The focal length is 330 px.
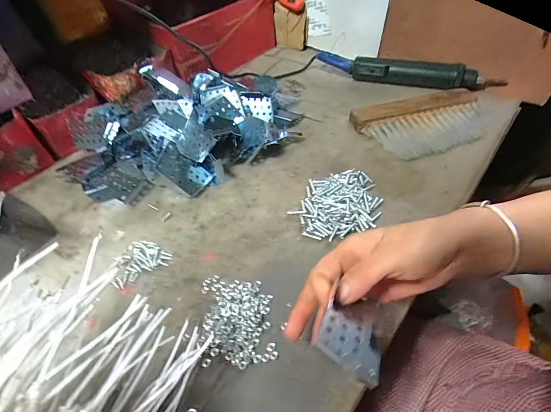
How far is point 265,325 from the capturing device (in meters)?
0.315

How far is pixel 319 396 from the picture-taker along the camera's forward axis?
27.6cm

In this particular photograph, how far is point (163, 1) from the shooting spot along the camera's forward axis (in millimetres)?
905

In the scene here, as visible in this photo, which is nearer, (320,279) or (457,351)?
(320,279)

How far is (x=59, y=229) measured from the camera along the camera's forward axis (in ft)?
1.374

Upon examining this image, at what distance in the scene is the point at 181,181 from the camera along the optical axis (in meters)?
0.439

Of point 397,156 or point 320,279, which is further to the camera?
point 397,156

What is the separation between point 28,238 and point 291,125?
0.391 m

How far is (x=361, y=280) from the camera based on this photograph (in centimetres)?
24.6

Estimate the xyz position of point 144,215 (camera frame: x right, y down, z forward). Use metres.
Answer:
(-0.168, 0.012, 0.426)

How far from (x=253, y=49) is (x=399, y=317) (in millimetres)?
743

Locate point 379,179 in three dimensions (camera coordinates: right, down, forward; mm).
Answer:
(139, -35, 446)

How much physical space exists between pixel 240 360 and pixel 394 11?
0.622 m

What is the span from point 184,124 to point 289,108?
19.0 centimetres

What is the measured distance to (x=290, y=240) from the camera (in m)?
0.385

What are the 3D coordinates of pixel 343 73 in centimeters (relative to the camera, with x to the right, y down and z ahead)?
(12.8, -25.0, 62.8)

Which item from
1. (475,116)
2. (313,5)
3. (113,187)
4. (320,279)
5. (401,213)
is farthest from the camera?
(313,5)

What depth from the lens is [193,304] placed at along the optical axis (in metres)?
0.338

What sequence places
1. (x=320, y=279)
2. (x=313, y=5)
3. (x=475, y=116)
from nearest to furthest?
(x=320, y=279) → (x=475, y=116) → (x=313, y=5)

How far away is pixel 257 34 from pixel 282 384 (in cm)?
72.9

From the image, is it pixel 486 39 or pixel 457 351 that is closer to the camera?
pixel 457 351

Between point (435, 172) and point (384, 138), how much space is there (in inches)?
3.64

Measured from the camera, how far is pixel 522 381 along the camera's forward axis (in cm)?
36.5
